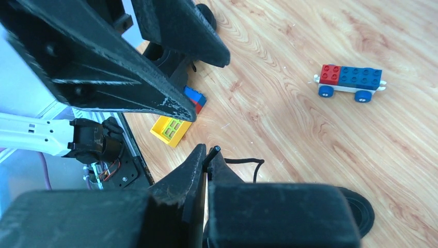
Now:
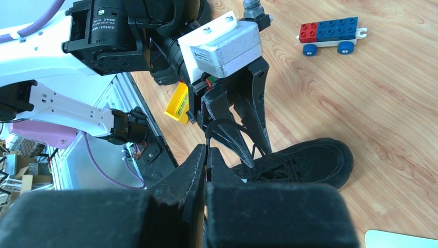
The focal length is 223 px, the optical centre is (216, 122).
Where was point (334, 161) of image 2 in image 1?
[358, 219]
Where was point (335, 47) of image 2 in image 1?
[352, 94]
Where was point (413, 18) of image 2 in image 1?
[425, 81]
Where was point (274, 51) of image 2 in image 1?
[285, 84]
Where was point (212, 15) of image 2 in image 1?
[217, 33]
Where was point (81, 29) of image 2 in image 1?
moved
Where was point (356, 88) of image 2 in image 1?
[370, 138]
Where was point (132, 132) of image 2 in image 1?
[106, 147]
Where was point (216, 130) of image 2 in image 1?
hidden
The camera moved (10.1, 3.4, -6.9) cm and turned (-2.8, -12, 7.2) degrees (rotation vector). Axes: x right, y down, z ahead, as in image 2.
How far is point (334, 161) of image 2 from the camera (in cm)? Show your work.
Match in image 1: (358, 219)
Lens distortion: small
Corrected for the turn = (358, 219) rotated by (2.8, 12, -7.2) degrees = (444, 198)
Disparity in x = 444 - 334 = 110 px
Pixels from centre = 444 - 216 = 228 px
Depth = (focal length * move right - pixels from centre * move ahead) / disparity = (223 * 10.1 - 228 * (-6.9)) / 110 = (2252.3 - (-1573.2)) / 110 = 3825.5 / 110 = 34.8 cm
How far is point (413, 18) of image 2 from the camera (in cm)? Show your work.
Match in image 1: (425, 81)
Lens distortion: small
Corrected for the turn = (425, 81) rotated by (2.8, 12, -7.2) degrees = (530, 20)
Disparity in x = 530 - 413 = 117 px
Pixels from centre = 530 - 216 = 314 px
Depth = (focal length * move right - pixels from centre * move ahead) / disparity = (223 * 10.1 - 314 * (-6.9)) / 117 = (2252.3 - (-2166.6)) / 117 = 4418.9 / 117 = 37.8 cm
